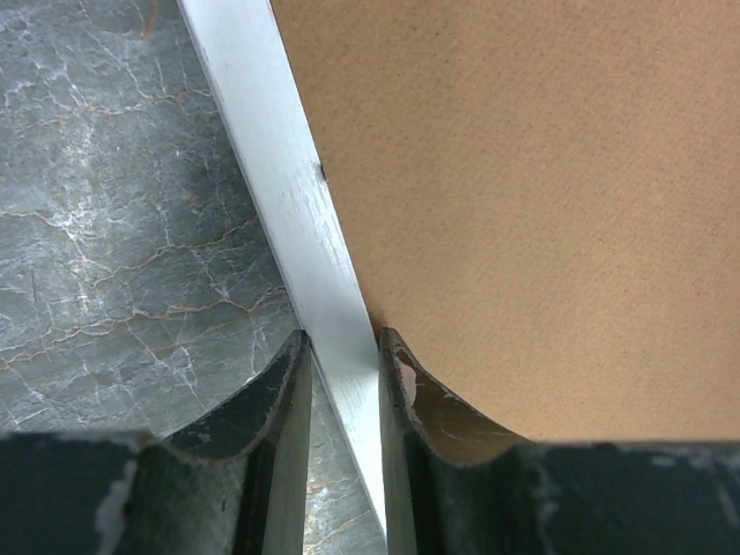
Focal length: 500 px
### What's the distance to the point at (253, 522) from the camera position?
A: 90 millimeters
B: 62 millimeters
B

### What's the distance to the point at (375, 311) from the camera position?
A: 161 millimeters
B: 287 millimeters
A

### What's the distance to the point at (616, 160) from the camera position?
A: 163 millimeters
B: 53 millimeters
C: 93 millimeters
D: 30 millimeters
A

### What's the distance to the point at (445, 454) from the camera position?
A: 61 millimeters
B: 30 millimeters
A

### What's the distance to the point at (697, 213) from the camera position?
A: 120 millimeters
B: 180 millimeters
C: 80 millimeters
B

